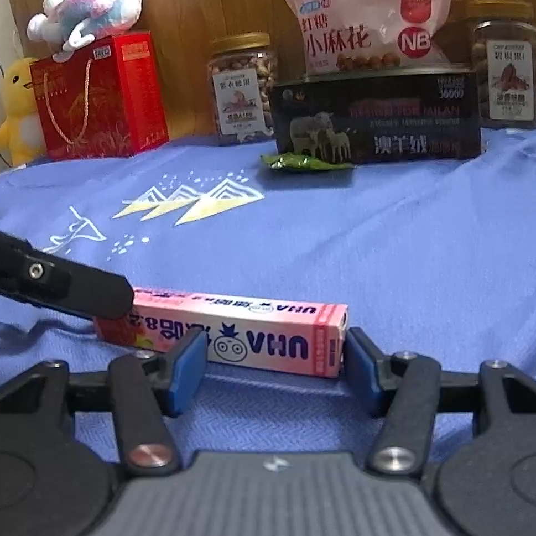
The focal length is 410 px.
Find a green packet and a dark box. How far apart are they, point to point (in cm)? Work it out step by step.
Green packet: pixel (306, 160), depth ≈ 36.1 cm
Dark box: pixel (375, 117), depth ≈ 35.7 cm
Difference across the image ≈ 7.6 cm
Depth difference = 36.1 - 35.7 = 0.4 cm
Distance = √(difference across the image² + depth difference²) = √(7.6² + 0.4²) = 7.6 cm
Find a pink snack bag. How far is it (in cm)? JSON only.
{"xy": [367, 16], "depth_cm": 46.1}
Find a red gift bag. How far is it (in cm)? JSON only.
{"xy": [98, 97], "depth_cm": 56.6}
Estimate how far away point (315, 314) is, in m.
0.13
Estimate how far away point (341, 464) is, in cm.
5.5
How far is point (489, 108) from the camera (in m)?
0.44
